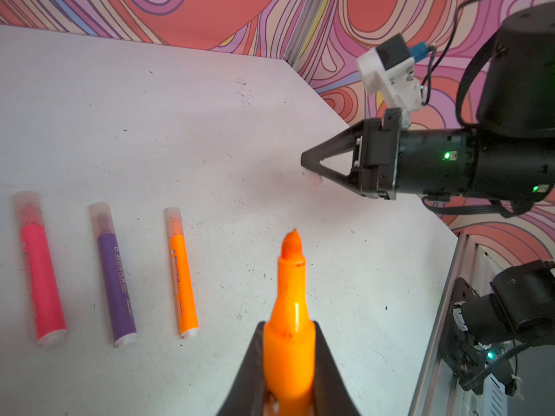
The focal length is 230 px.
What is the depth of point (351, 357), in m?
0.274
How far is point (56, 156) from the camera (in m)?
0.258
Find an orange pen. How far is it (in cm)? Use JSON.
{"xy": [189, 327], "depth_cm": 21.3}
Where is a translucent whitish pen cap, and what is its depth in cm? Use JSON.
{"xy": [99, 210], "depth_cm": 24.2}
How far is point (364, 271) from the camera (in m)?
0.364
